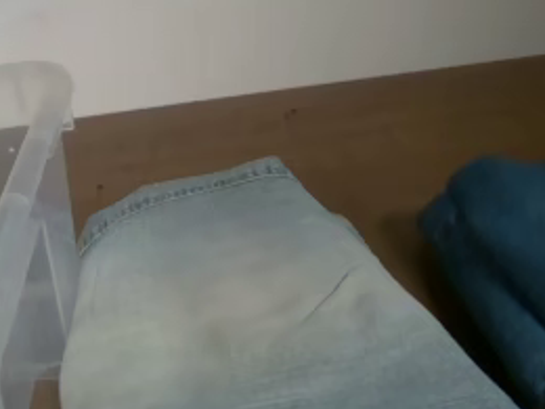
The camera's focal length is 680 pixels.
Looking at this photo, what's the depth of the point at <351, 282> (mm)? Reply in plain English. Estimated at 321 millimeters.
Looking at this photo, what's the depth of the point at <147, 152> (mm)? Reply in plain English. Estimated at 545 millimeters.
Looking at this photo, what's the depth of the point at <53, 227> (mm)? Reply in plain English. Estimated at 308 millimeters.
